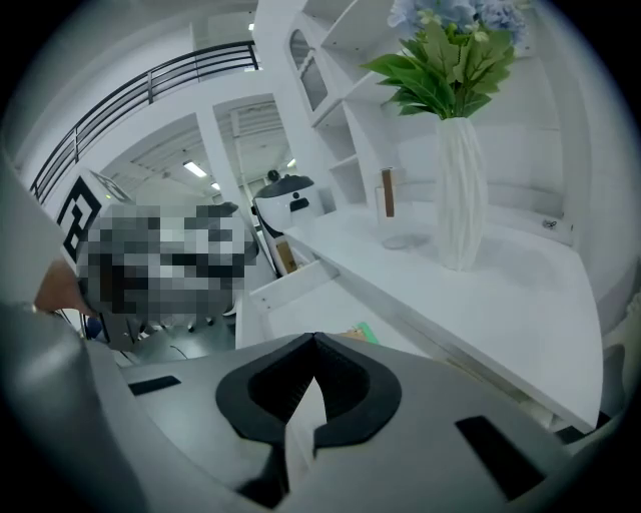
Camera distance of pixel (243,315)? About 291 millimetres
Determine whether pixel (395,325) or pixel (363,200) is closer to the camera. Pixel (395,325)
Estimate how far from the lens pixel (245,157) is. About 3163 millimetres
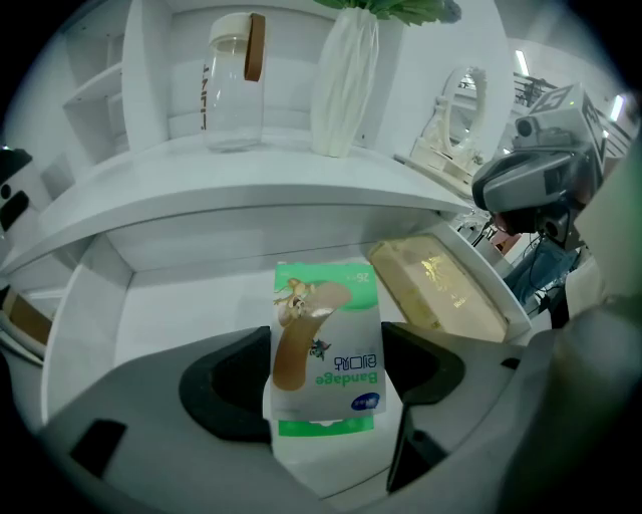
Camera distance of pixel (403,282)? About 178 millimetres
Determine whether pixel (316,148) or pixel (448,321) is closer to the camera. Pixel (448,321)
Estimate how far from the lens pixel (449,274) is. About 186 millimetres
